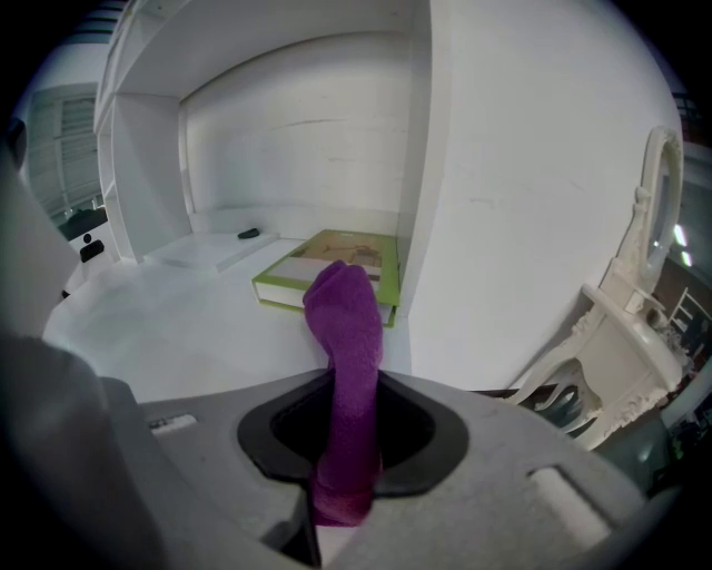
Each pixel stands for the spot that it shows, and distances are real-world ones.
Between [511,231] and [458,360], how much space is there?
0.49 metres

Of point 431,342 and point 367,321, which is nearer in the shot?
point 367,321

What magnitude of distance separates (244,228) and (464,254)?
0.58m

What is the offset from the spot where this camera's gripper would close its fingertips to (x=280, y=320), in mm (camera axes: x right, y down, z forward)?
(-75, -19, 59)

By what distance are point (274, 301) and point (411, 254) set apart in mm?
153

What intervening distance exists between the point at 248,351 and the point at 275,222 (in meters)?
0.35

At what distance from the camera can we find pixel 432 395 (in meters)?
0.07

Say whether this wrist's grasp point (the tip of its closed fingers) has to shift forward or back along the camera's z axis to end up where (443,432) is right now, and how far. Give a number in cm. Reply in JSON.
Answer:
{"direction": "back", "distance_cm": 6.4}

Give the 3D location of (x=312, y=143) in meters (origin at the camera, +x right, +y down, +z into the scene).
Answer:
(-0.103, -0.313, 0.292)

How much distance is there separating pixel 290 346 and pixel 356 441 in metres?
0.10

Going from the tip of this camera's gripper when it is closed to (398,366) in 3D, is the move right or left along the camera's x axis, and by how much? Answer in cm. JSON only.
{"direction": "right", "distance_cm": 4.0}

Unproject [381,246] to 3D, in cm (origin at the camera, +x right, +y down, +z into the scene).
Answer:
(3.7, -7.0, 28.2)

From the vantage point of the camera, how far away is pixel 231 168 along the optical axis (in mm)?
334

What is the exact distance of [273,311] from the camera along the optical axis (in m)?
0.17

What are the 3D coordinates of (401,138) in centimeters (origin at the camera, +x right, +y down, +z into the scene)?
(8.3, -29.6, 26.5)

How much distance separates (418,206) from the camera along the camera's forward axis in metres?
0.12

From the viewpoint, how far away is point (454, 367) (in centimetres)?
59.8

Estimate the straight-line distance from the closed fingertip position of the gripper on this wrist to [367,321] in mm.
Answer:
33

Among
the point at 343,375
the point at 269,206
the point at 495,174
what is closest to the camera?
the point at 343,375

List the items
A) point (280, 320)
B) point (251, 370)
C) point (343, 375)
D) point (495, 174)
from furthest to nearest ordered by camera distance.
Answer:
point (495, 174), point (280, 320), point (251, 370), point (343, 375)

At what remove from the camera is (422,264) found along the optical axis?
14.4cm

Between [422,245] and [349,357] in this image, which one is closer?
[349,357]

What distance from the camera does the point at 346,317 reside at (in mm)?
109

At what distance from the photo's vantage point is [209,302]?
0.577ft

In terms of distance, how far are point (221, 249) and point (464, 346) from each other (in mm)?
765

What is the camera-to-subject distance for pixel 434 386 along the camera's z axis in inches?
3.02

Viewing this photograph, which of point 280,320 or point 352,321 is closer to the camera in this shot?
point 352,321
